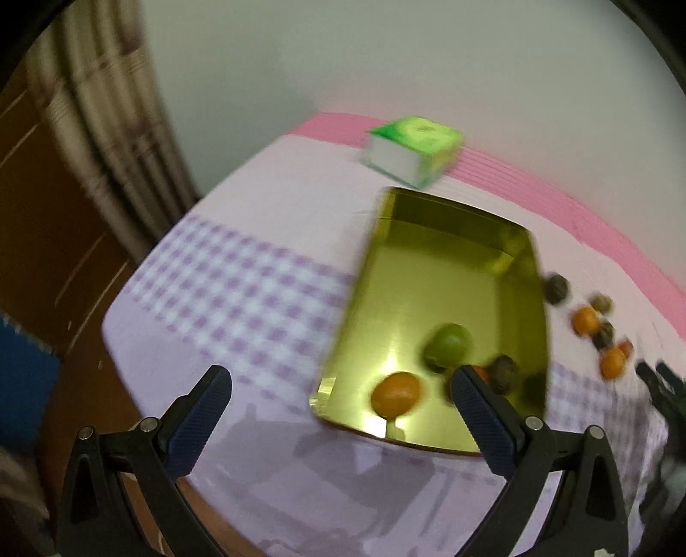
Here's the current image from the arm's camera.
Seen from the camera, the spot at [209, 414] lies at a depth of 8 centimeters.
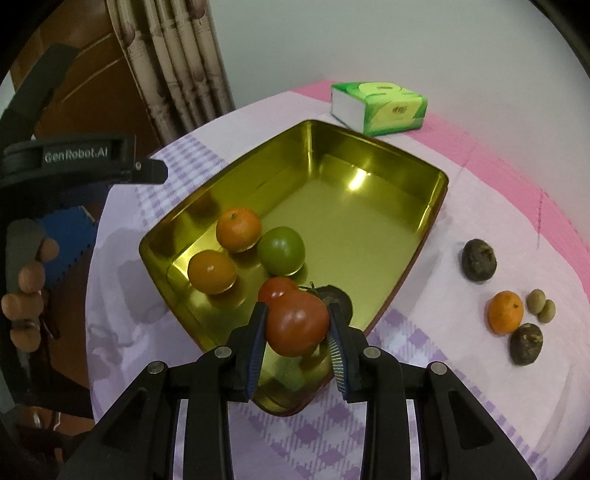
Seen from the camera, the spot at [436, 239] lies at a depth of 19 centimeters.
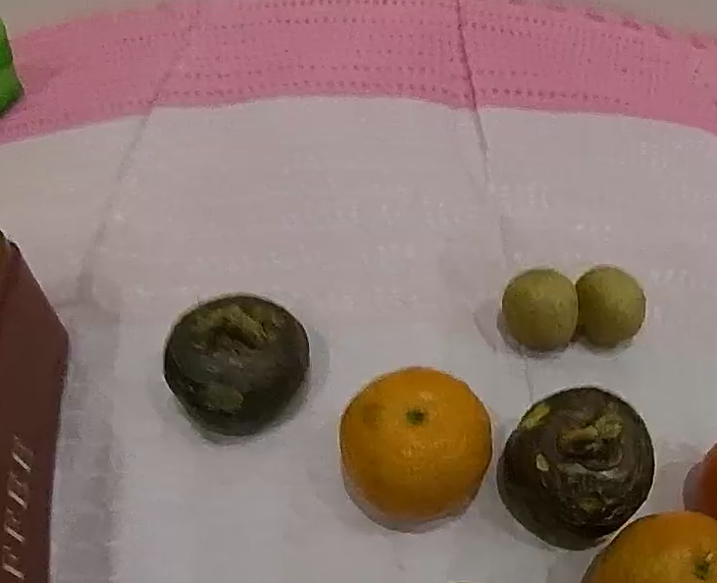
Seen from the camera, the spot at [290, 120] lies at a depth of 27 centimeters.
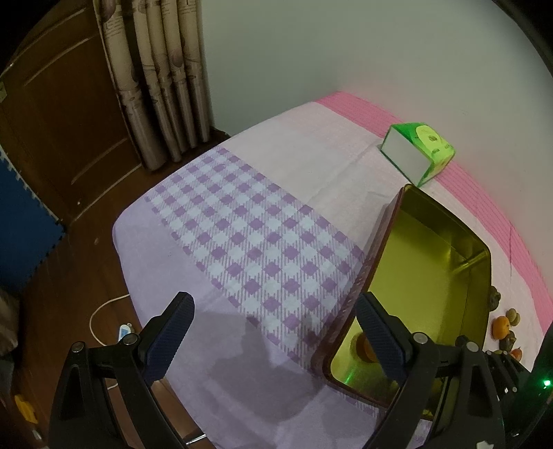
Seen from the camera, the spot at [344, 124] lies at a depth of 36 centimeters.
